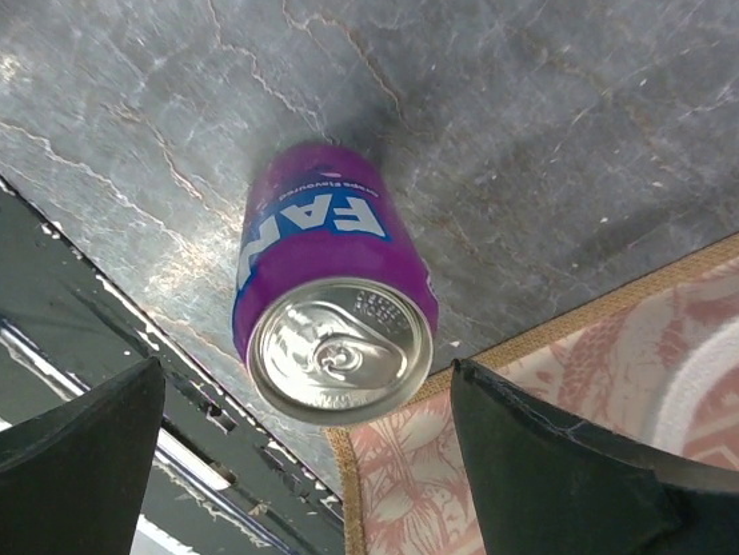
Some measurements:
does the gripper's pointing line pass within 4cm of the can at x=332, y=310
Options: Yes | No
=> Yes
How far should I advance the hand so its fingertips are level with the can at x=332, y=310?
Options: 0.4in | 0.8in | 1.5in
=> 0.4in
